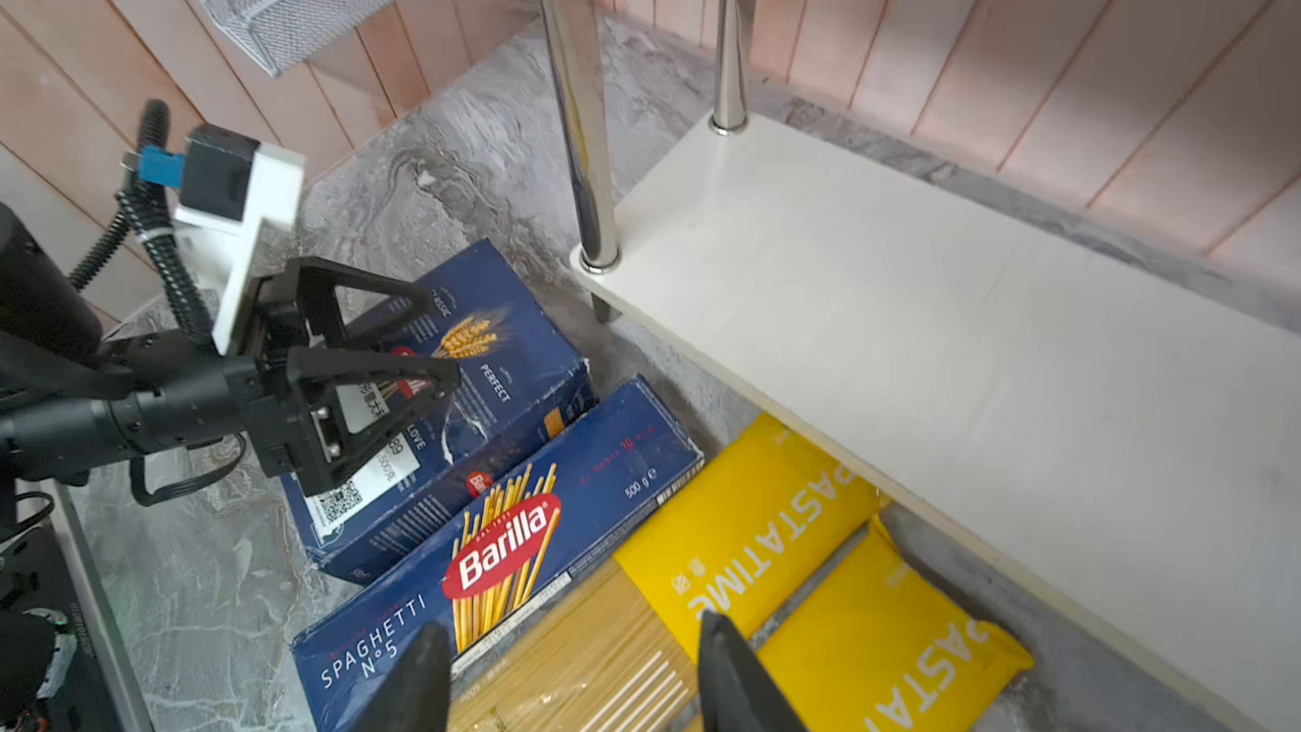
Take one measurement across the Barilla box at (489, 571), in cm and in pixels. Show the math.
Physical size ≈ 7.3 cm
Edge pixels: (450, 520), (525, 618)
Size in the image = √((525 - 450)² + (618 - 520)²) = 123 px
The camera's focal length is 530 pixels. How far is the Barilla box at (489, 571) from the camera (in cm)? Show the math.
Distance from the camera = focal length × physical size / size in the image = 530 × 7.3 / 123 = 31.5 cm
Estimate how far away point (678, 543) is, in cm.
31.7
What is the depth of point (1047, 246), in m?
0.33
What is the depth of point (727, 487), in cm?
32.8
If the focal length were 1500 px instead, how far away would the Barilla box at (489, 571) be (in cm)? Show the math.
Distance from the camera = focal length × physical size / size in the image = 1500 × 7.3 / 123 = 89.0 cm
